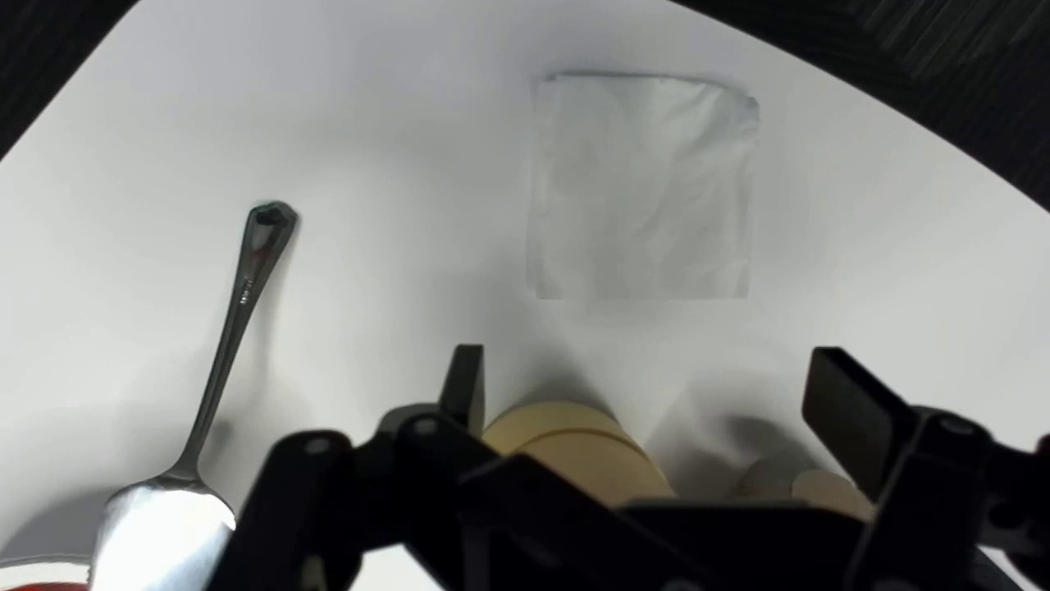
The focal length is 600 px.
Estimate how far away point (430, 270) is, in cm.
29.0
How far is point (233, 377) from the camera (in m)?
0.285
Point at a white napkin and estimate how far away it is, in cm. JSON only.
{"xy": [640, 220], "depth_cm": 30.0}
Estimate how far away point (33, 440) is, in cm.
27.8
